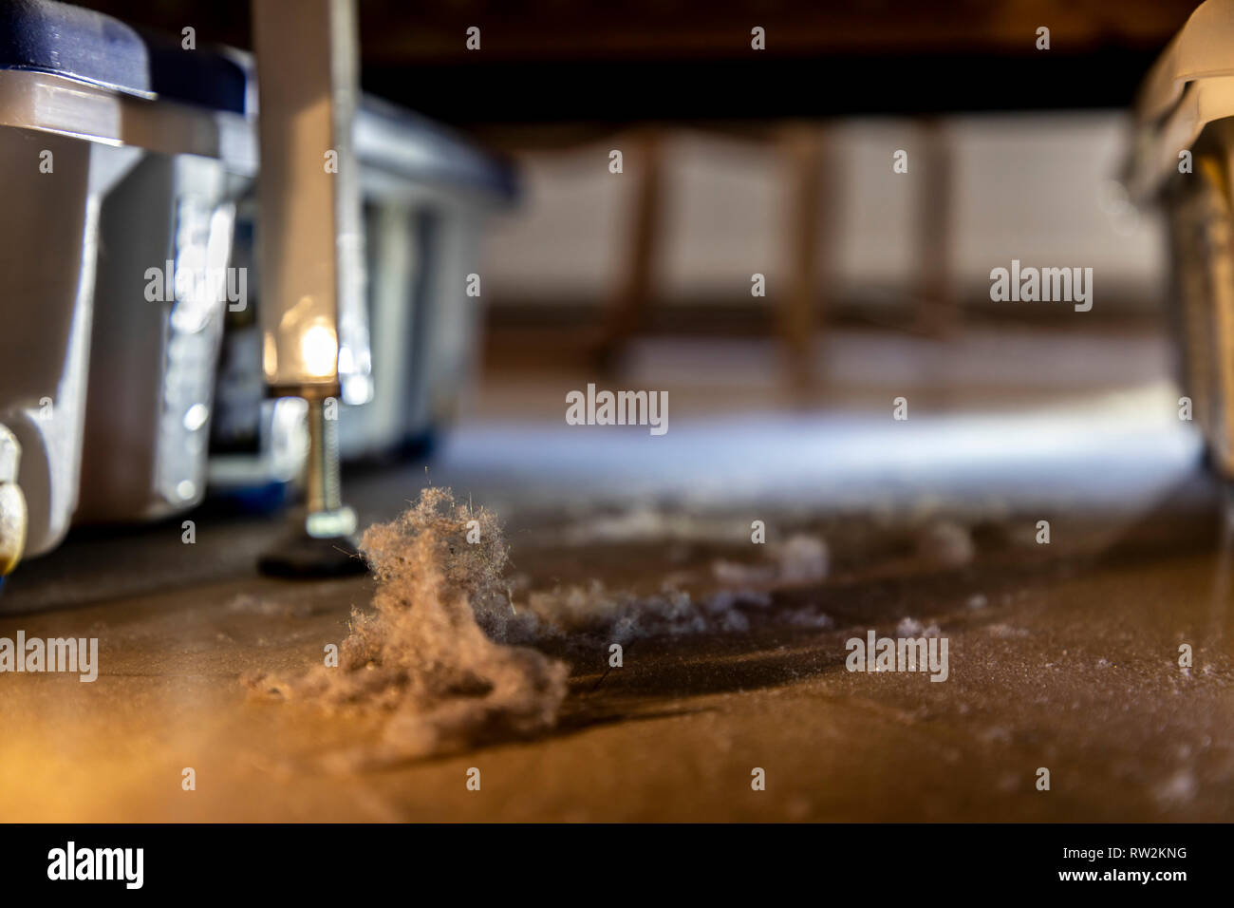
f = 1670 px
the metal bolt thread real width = 9 mm
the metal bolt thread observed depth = 481 mm
